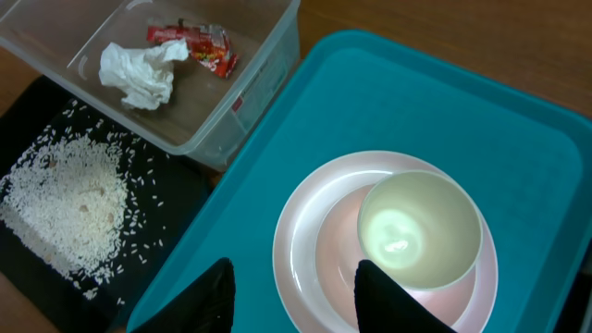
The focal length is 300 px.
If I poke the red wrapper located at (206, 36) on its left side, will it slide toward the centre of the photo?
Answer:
yes
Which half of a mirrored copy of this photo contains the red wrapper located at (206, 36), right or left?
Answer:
right
